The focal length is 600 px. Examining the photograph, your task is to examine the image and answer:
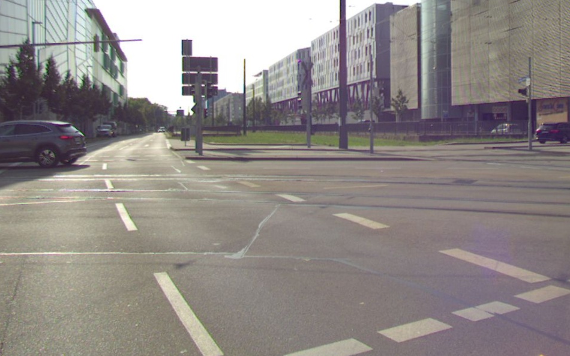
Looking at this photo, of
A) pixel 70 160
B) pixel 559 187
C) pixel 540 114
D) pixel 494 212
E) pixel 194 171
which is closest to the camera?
pixel 494 212

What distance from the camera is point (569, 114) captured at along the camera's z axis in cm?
6585

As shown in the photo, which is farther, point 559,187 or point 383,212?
point 559,187

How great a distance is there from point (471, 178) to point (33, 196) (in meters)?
9.97

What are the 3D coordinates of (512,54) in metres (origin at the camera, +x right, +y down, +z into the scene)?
(30.01, -15.69, 75.18)

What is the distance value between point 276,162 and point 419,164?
538cm

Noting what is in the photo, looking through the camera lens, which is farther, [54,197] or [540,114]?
[540,114]

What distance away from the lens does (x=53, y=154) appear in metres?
21.1

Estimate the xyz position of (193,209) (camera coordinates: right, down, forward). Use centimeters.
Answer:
(-147, 49, 1012)

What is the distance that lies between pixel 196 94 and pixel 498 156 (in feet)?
45.8

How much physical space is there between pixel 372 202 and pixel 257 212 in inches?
83.6

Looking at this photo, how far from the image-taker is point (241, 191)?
42.2 feet

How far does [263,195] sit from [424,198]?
315 centimetres

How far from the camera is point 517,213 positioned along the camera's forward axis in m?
8.79

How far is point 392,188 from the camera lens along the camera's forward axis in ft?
41.5

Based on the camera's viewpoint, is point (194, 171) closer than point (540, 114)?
Yes

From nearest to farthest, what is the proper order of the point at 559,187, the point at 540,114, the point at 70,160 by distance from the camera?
1. the point at 559,187
2. the point at 70,160
3. the point at 540,114

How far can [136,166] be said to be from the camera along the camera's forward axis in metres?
21.5

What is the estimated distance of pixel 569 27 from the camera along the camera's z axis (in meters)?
63.9

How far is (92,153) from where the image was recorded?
2117 centimetres

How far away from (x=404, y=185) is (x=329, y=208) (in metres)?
3.85

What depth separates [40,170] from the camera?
2050 cm

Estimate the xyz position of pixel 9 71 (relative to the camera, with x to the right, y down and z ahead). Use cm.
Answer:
(-1712, -654, 3898)
